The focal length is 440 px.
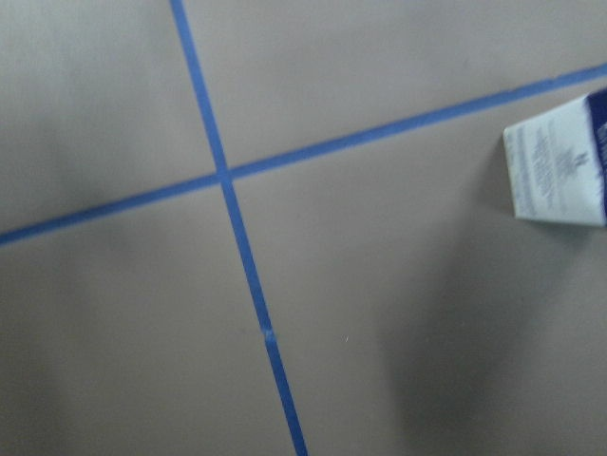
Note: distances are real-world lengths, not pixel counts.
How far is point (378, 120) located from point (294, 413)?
25.0 cm

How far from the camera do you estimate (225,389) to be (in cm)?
37.0

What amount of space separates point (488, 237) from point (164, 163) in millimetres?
266

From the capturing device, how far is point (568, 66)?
0.338 m

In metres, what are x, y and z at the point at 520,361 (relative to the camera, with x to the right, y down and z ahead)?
(0.175, 0.108, 0.356)

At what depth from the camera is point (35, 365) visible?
1.236 feet

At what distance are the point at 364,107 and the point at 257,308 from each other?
0.183 meters

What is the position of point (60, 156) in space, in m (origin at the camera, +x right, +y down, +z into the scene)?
(-0.200, -0.059, 0.363)

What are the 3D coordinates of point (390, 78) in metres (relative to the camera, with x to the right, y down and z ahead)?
(0.068, -0.117, 0.345)

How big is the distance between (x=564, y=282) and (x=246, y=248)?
25.5cm

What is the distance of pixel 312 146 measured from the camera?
0.352 m

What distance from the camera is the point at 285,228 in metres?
0.358

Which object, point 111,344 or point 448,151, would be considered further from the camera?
point 111,344

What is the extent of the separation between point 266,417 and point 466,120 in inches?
11.46

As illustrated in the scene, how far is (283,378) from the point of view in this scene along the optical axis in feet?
1.203

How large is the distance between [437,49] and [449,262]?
166 mm

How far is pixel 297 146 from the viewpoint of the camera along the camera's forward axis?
353 millimetres

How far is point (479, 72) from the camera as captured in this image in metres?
0.341

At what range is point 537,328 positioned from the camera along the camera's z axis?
0.353 meters

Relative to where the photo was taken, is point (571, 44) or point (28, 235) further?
point (28, 235)

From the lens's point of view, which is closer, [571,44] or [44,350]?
[571,44]
